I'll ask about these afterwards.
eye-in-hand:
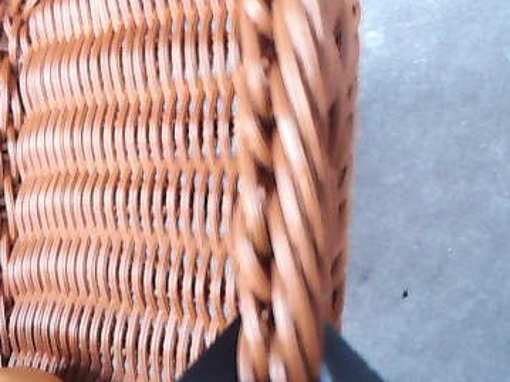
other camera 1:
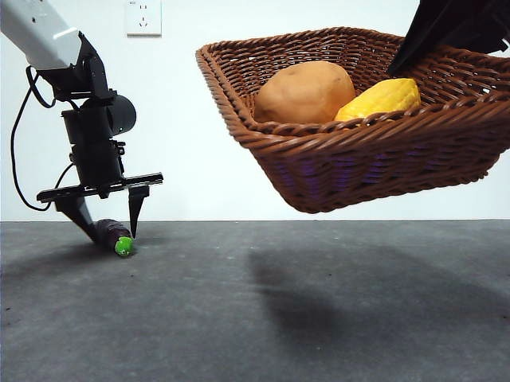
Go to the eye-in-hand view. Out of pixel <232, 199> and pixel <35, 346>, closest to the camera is pixel <232, 199>.
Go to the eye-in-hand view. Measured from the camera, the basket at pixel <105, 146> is 8.3 inches away.
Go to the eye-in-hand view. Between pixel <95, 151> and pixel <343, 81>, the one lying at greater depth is pixel <95, 151>.
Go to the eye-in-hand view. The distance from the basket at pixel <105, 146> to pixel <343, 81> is 4.7 inches.
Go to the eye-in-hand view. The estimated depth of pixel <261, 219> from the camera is 3.8 inches.
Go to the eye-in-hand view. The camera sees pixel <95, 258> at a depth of 8.1 inches.
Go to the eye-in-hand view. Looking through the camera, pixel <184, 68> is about 7.7 inches away.
